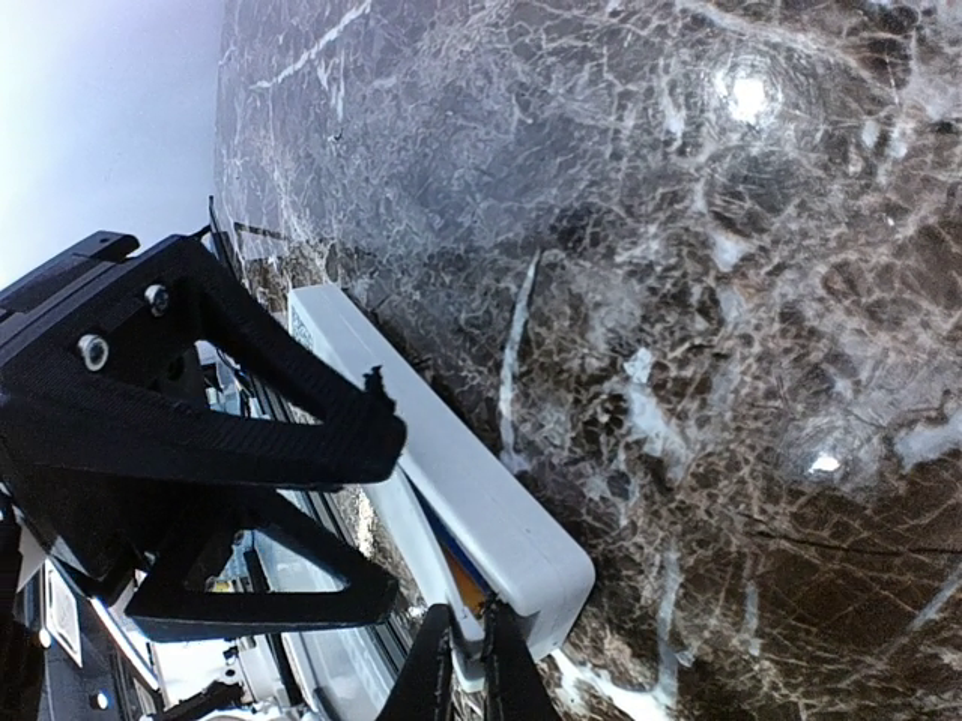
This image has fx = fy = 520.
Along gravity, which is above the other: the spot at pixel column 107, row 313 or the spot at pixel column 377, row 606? It's the spot at pixel column 107, row 313.
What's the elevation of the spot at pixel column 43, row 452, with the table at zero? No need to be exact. It's 10 centimetres up.
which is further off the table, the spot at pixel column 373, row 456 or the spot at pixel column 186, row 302 The spot at pixel column 186, row 302 is higher.
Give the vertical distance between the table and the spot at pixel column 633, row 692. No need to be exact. It's 0 centimetres up.
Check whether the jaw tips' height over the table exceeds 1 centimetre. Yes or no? Yes.
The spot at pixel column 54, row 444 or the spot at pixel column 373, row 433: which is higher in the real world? It's the spot at pixel column 54, row 444.
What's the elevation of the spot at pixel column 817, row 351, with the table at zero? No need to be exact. Its height is 0 centimetres.
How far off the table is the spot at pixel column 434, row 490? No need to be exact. Its height is 2 centimetres.
